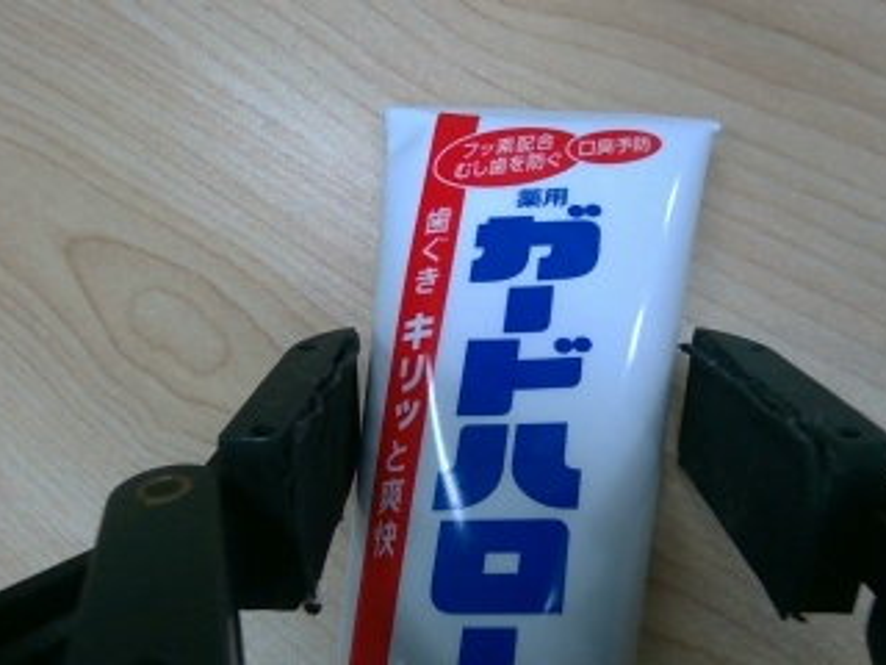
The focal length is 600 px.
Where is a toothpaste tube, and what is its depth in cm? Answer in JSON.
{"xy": [541, 200], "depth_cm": 9.9}
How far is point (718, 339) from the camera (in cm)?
8.7
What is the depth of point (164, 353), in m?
0.121
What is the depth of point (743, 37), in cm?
12.0
